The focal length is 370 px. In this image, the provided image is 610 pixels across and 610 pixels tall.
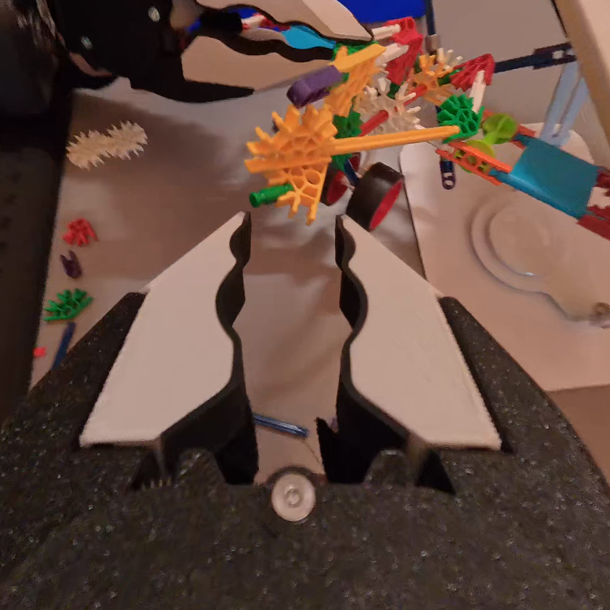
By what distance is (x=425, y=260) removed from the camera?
11.92 inches

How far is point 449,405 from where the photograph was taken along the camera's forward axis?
71mm

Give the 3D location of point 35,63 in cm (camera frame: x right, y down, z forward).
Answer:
(-10.0, -9.0, 12.5)

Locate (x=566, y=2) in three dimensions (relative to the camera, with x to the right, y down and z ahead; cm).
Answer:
(13.0, -15.1, 16.8)

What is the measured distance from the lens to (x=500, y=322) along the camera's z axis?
29.3cm

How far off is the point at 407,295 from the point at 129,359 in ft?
0.21

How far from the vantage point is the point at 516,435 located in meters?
0.07

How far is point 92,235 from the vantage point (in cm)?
30.4

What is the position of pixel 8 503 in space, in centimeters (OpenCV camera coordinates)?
(-4.3, 2.8, 5.7)

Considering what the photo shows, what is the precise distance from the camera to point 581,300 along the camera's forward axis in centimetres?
29.2

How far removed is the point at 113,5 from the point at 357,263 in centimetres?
18.6

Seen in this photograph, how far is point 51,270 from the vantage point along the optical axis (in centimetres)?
30.3

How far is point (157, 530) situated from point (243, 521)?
0.036ft

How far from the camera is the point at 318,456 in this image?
0.906ft

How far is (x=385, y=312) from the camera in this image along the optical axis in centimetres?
9.0
